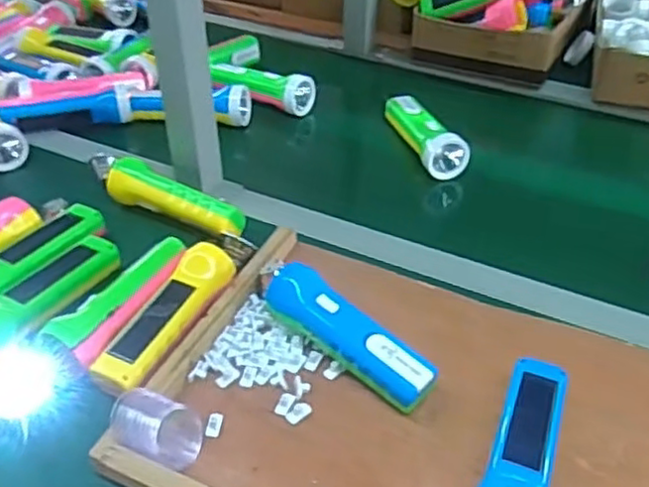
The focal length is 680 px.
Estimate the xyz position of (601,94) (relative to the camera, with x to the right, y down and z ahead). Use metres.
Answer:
(0.386, -0.207, 0.944)

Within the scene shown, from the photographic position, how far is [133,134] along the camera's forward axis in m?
0.94

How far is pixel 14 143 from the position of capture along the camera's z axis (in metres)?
0.81

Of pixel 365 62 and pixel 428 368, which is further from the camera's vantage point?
pixel 365 62

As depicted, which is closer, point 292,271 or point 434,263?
point 292,271

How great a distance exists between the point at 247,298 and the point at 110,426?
169 millimetres

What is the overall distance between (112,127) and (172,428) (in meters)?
0.54

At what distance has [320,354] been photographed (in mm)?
580

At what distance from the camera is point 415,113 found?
87.5cm

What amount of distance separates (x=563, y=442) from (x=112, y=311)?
379 mm

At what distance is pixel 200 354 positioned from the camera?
1.893 feet

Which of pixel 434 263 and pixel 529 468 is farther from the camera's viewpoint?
pixel 434 263

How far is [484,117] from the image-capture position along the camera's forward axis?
1052 mm

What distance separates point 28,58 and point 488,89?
69.7 centimetres

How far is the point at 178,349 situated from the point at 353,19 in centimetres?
65.7

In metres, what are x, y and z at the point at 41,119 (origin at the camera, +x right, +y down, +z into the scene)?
(-0.363, -0.159, 0.875)

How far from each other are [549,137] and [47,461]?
0.81 m

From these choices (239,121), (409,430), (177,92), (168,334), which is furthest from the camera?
(239,121)

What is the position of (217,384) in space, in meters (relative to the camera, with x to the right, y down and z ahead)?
(-0.088, 0.116, 0.559)

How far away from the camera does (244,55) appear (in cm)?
103.1

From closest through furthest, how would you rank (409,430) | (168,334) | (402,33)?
(409,430) < (168,334) < (402,33)

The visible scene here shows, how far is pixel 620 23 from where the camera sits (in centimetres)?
94.2

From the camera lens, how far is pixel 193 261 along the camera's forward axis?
61.8cm
